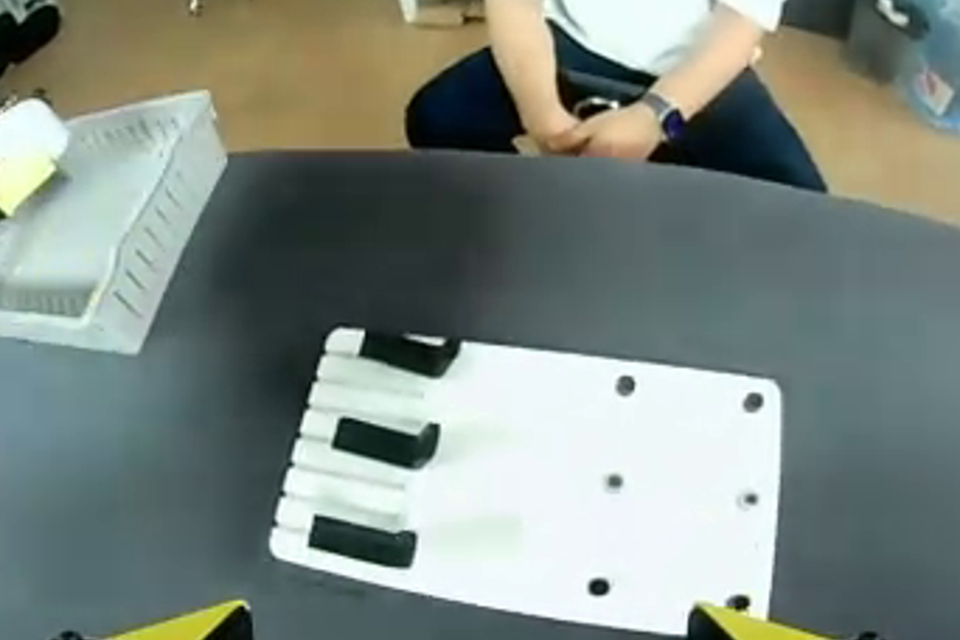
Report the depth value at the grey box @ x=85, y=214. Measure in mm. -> That's 518 mm.
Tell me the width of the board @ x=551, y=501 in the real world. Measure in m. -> 0.159 m, roughly.
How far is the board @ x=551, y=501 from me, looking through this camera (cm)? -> 33.6 cm or so.
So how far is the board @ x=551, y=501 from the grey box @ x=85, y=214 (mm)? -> 575 mm or so.
